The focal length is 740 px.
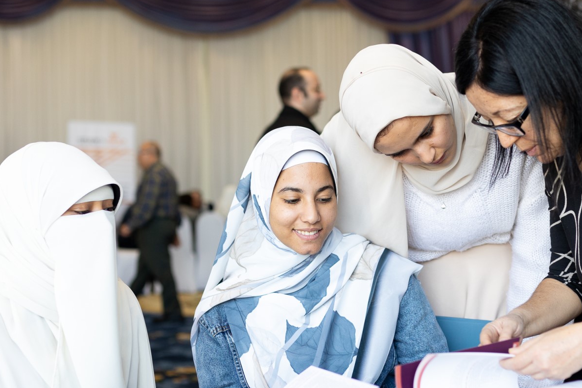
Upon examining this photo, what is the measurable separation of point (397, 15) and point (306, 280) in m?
6.54

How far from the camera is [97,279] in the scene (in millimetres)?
1585

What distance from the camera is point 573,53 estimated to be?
116 centimetres

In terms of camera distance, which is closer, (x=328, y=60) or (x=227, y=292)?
(x=227, y=292)

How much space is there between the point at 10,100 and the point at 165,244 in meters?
3.42

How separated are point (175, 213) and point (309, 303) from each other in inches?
171

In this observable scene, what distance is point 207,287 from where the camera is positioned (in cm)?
177

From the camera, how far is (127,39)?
829cm

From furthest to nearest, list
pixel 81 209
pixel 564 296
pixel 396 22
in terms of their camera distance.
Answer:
pixel 396 22, pixel 81 209, pixel 564 296

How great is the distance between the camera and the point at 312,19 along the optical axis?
8234 mm

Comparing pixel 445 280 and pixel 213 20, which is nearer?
pixel 445 280

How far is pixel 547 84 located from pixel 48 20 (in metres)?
7.86

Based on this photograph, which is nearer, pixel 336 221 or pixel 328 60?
pixel 336 221

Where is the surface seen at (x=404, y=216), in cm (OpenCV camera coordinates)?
(28, 6, 181)

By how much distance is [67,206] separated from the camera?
1.66 meters

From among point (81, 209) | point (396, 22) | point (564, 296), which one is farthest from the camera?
point (396, 22)

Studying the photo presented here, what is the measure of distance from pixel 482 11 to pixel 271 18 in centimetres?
685

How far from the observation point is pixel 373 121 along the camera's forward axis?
5.40 ft

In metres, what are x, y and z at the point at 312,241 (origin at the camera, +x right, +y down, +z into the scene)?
(0.05, 0.11, 1.68)

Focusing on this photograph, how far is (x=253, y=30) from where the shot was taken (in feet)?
26.9

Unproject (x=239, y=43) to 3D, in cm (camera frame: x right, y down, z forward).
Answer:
(-56, -166, 828)

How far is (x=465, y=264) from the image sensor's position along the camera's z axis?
1895 mm

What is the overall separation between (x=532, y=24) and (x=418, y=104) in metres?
0.47
